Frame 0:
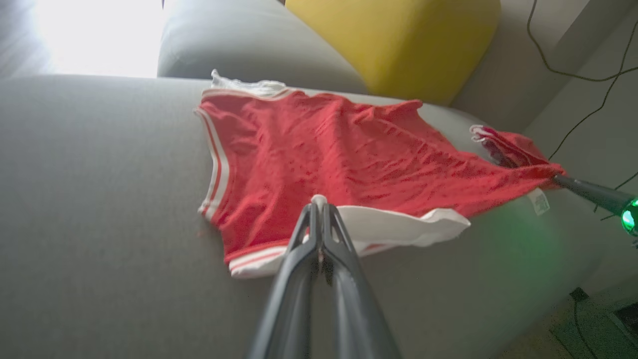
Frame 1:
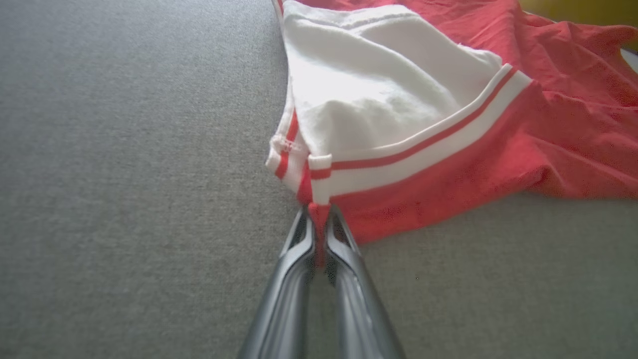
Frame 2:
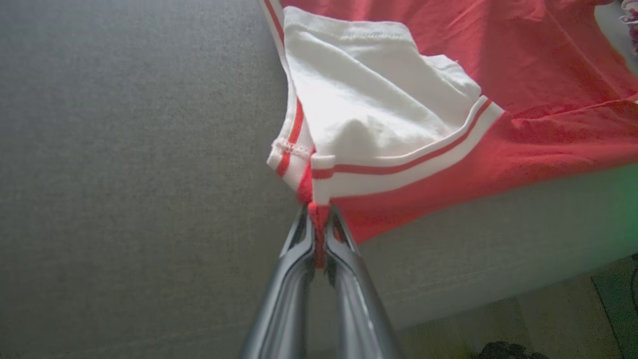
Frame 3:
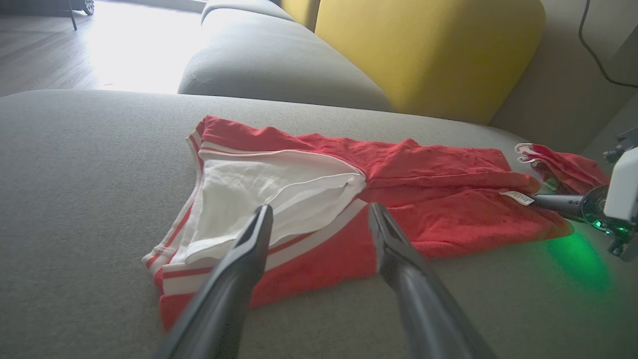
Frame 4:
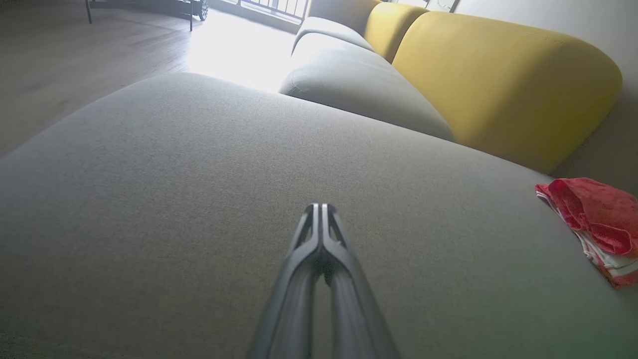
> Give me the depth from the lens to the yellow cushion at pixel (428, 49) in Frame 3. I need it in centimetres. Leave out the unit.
60.9
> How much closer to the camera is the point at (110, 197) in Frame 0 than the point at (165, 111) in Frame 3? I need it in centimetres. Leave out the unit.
10.6
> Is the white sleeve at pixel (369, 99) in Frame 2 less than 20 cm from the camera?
yes
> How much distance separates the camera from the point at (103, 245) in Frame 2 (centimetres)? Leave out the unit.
11.1
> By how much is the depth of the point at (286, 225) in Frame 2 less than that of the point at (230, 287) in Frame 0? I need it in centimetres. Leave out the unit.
5.3
